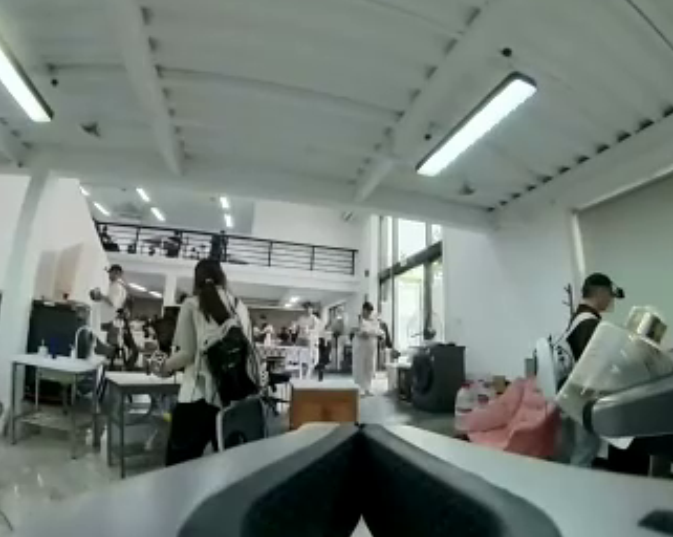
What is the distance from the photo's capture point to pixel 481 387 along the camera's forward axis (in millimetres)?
3324

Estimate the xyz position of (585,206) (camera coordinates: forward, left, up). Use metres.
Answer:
(2.763, -2.646, 0.668)

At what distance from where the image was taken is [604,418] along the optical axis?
0.137 m

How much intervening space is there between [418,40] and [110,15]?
1.803 m

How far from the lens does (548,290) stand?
3.097 m

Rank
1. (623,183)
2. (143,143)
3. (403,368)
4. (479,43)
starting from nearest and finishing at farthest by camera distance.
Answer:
(479,43), (623,183), (143,143), (403,368)

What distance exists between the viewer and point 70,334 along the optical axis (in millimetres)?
2741

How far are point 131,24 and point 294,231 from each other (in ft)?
13.689

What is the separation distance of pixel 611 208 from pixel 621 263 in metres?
0.587

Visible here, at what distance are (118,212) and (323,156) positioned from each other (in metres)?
4.948

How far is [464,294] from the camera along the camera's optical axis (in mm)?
4457

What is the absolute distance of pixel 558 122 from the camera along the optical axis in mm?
2155

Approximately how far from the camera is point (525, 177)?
10.104ft

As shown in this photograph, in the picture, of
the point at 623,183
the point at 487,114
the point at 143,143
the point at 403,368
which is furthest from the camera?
the point at 403,368

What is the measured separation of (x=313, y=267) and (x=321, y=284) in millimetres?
329

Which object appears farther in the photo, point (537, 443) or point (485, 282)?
point (485, 282)

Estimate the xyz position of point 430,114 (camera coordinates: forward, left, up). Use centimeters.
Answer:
(218.3, -70.2, 117.3)

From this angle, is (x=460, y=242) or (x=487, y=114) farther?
(x=460, y=242)

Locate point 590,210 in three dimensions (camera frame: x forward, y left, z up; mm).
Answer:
(2820, -2760, 639)

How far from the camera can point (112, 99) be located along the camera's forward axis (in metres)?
2.171

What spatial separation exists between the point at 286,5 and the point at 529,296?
12.041ft

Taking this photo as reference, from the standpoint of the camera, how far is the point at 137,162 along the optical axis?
2961mm
